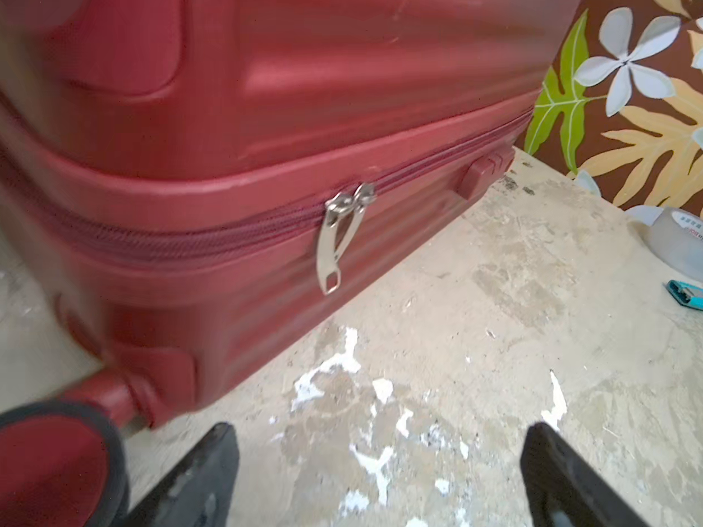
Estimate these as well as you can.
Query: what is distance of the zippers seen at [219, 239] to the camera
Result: 12.3 centimetres.
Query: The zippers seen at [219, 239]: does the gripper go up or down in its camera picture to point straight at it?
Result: Up.
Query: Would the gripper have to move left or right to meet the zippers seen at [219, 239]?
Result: Left.
